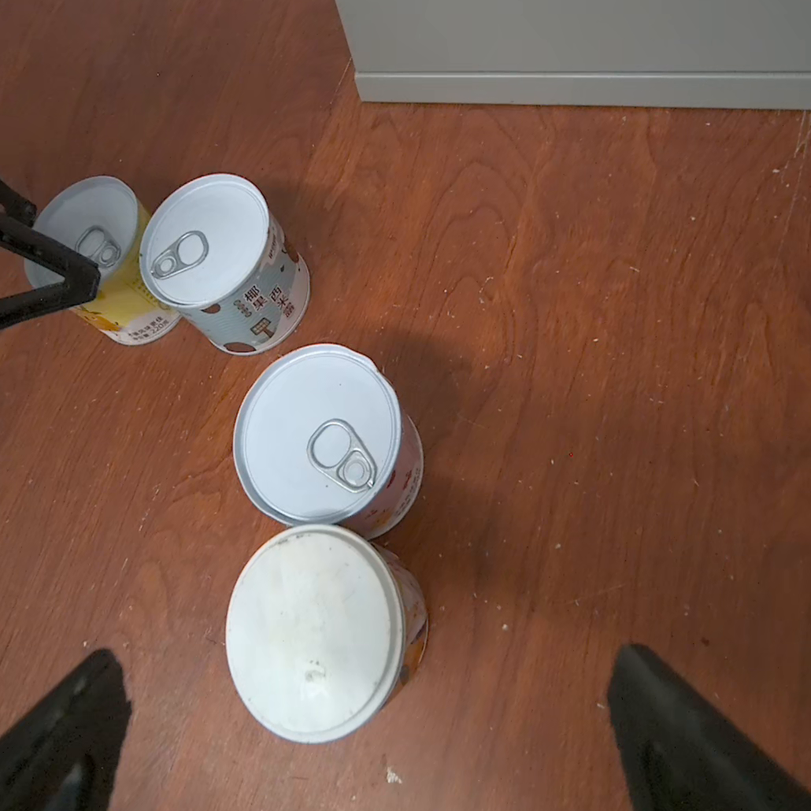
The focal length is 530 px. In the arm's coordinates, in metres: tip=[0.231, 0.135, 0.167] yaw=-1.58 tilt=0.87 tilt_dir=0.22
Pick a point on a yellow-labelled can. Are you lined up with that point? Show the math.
Yellow-labelled can: at (131, 324)
Where the gripper would land if lowered straight down: (451, 627)
Gap right in the picture ~ -0.179 m
Gap up in the picture ~ 0.157 m
Picture right, in the arm's axes = (cos(yaw), sin(yaw)) = (cos(-1.58), sin(-1.58)) = (-0.009, -1.000)
Picture up, in the arm's axes = (-sin(yaw), cos(yaw)) = (1.000, -0.009)
Move = gap right * picture right + gap up * picture up = -0.179 * (-0.009, -1.000) + 0.157 * (1.000, -0.009) = (0.159, 0.178) m
Target = tip + move = (0.231, 0.135) + (0.159, 0.178) = (0.390, 0.313) m
Length of the move = sqrt(0.159**2 + 0.178**2) = 0.239 m
Lined up (within 0.02 m)? 0.239 >= 0.02, so no
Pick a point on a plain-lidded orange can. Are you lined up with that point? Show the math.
Plain-lidded orange can: at (312, 634)
Where the gripper would land if lowered straight down: (451, 627)
Gap right in the picture ~ -0.040 m
Gap up in the picture ~ 0.002 m
Picture right, in the arm's axes = (cos(yaw), sin(yaw)) = (cos(-1.58), sin(-1.58)) = (-0.009, -1.000)
Picture up, in the arm's axes = (-sin(yaw), cos(yaw)) = (1.000, -0.009)
Move = gap right * picture right + gap up * picture up = -0.040 * (-0.009, -1.000) + 0.002 * (1.000, -0.009) = (0.002, 0.040) m
Target = tip + move = (0.231, 0.135) + (0.002, 0.040) = (0.233, 0.175) m
Length of the move = sqrt(0.002**2 + 0.040**2) = 0.040 m
Lined up (within 0.02 m)? 0.040 >= 0.02, so no
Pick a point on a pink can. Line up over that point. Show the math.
Pink can: at (320, 434)
Where the gripper would land if lowered straight down: (451, 627)
Gap right in the picture ~ -0.045 m
Gap up in the picture ~ 0.073 m
Picture right, in the arm's axes = (cos(yaw), sin(yaw)) = (cos(-1.58), sin(-1.58)) = (-0.009, -1.000)
Picture up, in the arm's axes = (-sin(yaw), cos(yaw)) = (1.000, -0.009)
Move = gap right * picture right + gap up * picture up = -0.045 * (-0.009, -1.000) + 0.073 * (1.000, -0.009) = (0.073, 0.044) m
Target = tip + move = (0.231, 0.135) + (0.073, 0.044) = (0.304, 0.179) m
Length of the move = sqrt(0.073**2 + 0.044**2) = 0.085 m
Already lined up (within 0.02 m)? 0.085 >= 0.02, so no
